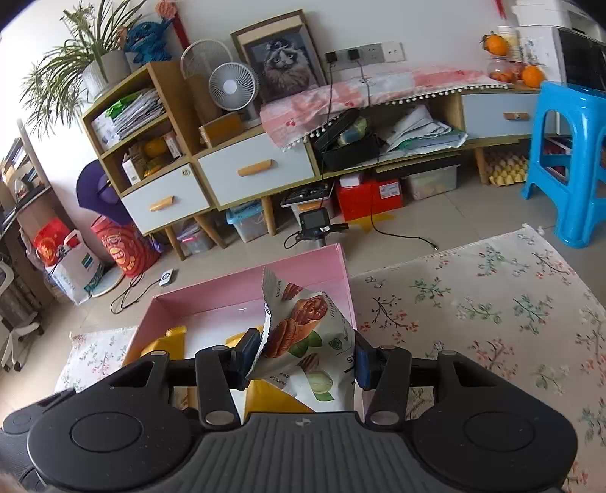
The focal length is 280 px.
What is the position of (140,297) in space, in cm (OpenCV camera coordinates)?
(-71.6, 12.9, 107.9)

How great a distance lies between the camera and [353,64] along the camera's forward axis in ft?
2.814

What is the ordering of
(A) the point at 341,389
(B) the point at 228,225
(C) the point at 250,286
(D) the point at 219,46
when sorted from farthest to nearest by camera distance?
(B) the point at 228,225
(D) the point at 219,46
(C) the point at 250,286
(A) the point at 341,389

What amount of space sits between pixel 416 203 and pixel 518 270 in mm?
792

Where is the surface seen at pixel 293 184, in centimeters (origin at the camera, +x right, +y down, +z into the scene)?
(-3.7, -28.4, 93.1)

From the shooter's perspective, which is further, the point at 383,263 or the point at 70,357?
the point at 383,263

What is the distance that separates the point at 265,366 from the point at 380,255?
2.482ft

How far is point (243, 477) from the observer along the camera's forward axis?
38 millimetres

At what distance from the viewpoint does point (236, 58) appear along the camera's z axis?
0.839m

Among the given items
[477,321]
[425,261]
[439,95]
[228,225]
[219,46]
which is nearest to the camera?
[477,321]

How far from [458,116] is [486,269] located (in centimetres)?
77.9

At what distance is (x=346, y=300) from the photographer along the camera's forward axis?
28.4 centimetres

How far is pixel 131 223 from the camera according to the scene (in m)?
1.148

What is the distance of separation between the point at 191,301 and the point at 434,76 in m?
0.961

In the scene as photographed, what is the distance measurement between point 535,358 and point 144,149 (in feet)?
4.266

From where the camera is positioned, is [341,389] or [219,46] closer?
[341,389]

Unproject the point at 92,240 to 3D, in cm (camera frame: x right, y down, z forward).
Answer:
(-130.7, -17.1, 136.7)

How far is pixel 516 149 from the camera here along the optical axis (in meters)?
0.897

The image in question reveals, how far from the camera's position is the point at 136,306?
1.050 m

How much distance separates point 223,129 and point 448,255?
0.821 meters

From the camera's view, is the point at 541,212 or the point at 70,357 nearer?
the point at 70,357

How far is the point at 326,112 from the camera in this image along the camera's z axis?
0.770m

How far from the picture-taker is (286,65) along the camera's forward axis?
86.8cm
